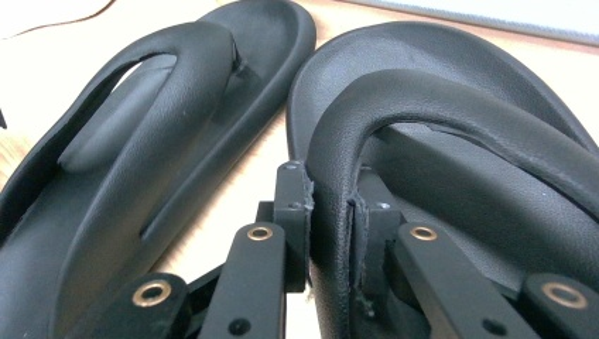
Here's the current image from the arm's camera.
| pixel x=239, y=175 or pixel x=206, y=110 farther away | pixel x=239, y=175 |
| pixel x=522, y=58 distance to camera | 0.15 m |
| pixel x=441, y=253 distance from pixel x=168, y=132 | 0.11 m |
